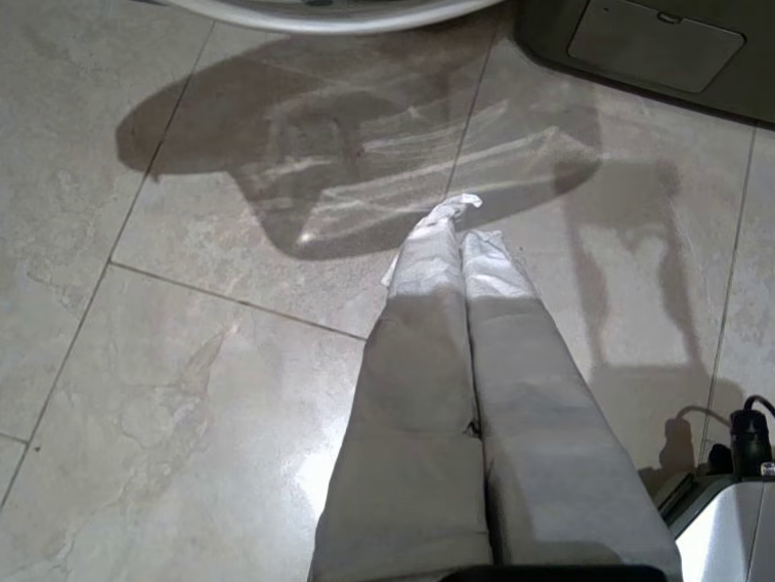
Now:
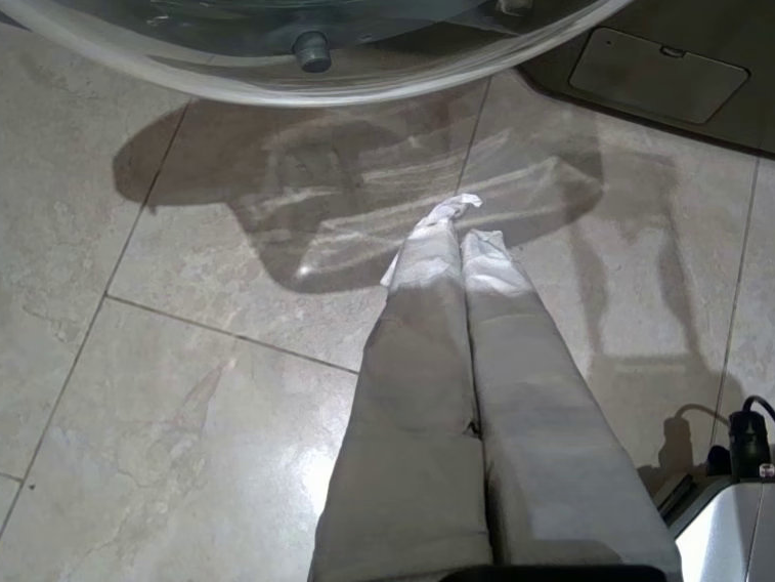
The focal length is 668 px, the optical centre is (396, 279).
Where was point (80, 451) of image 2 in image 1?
[84, 414]
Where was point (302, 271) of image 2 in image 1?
[303, 238]
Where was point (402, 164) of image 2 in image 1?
[403, 134]
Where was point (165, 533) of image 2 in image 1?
[168, 494]
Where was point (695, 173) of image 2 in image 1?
[692, 143]
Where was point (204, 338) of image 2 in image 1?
[206, 304]
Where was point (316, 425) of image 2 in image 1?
[318, 389]
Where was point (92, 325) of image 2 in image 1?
[96, 291]
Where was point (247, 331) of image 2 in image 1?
[249, 297]
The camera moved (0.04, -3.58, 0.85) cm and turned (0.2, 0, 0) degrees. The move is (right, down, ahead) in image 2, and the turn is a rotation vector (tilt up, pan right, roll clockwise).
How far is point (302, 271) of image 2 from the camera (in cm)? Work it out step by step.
In image 1: (303, 238)
Lens distortion: small
Corrected for the turn = (303, 238) rotated by (-0.2, 0, 0) degrees = (303, 240)
Disparity in y = 240 − 271 = -31 px
Pixels from centre = 240 − 279 = -39 px
Depth = (focal length × move down − pixels from centre × move ahead) ÷ disparity = (668 × (-3.58) − (-39) × 0.85) ÷ (-31) = (-2391.44 − (-33.15)) ÷ (-31) = -2358.29 ÷ (-31) = 76.1 cm
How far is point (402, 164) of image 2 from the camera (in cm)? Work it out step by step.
In image 1: (403, 134)
Lens distortion: small
Corrected for the turn = (403, 134) rotated by (-0.2, 0, 0) degrees = (403, 136)
Disparity in y = 136 − 164 = -28 px
Pixels from centre = 136 − 279 = -143 px
Depth = (focal length × move down − pixels from centre × move ahead) ÷ disparity = (668 × (-3.58) − (-143) × 0.85) ÷ (-28) = (-2391.44 − (-121.55)) ÷ (-28) = -2269.89 ÷ (-28) = 81.1 cm
